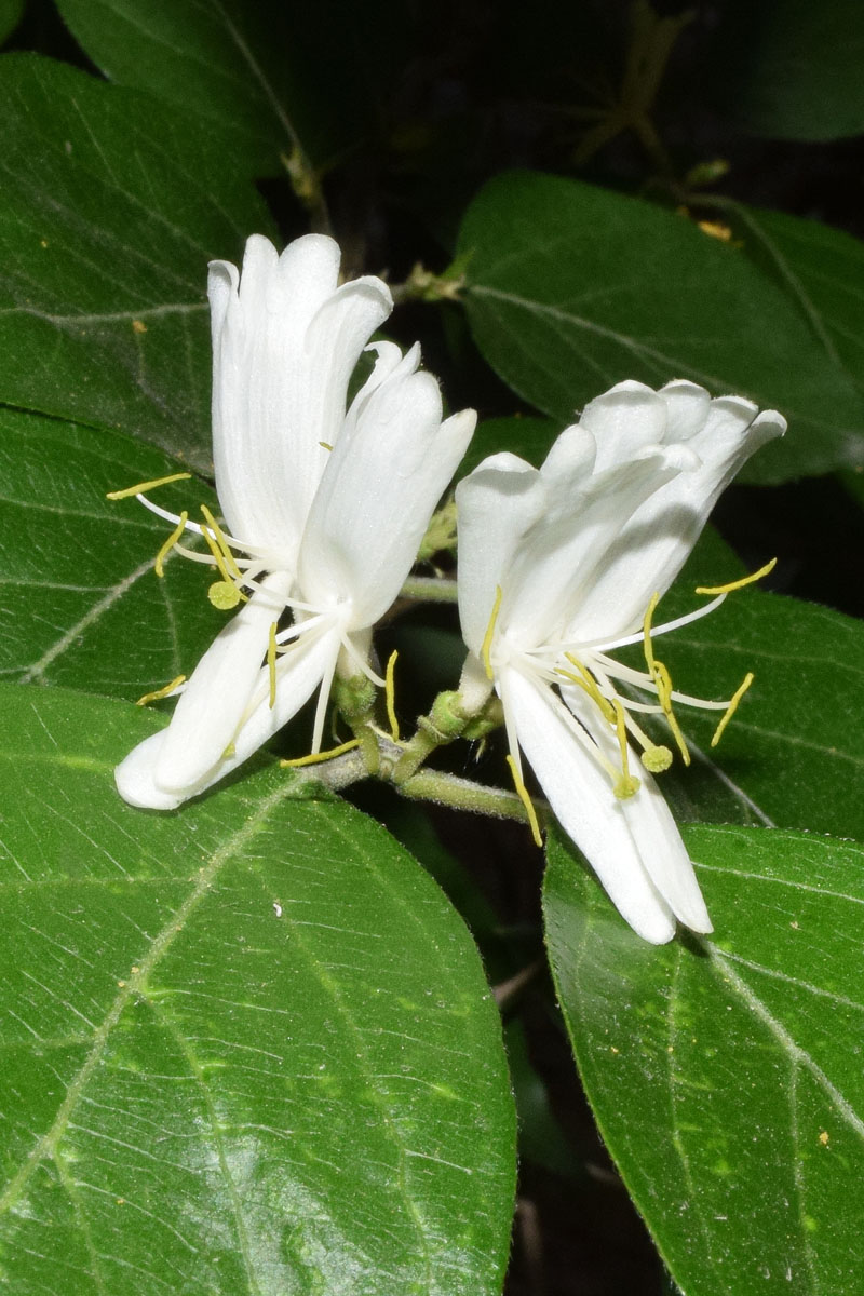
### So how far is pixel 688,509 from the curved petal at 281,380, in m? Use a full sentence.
The direct distance between pixel 688,509 and the curved petal at 281,380 works out to 0.016 metres.

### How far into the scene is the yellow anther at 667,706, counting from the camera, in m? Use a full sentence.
Along the camera's viewing axis, the yellow anther at 667,706 is 0.072 metres out.

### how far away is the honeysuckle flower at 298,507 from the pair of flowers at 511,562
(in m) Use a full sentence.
The straight-line distance between the pair of flowers at 511,562 and the honeysuckle flower at 298,507 is 0.009 metres.

